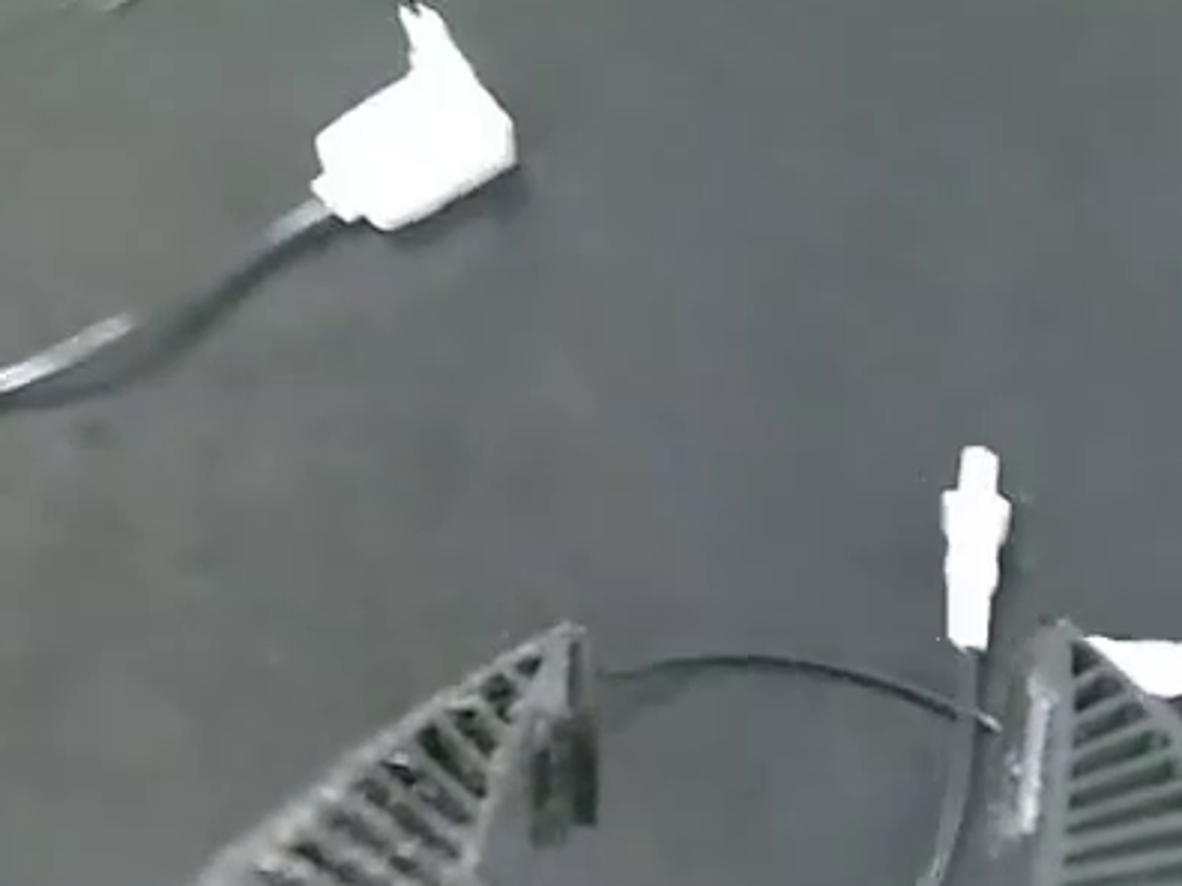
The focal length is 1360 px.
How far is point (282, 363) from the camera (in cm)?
37.7
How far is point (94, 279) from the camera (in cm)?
38.4
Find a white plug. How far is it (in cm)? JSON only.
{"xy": [432, 139], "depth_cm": 40.0}
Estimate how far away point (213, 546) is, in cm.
35.6
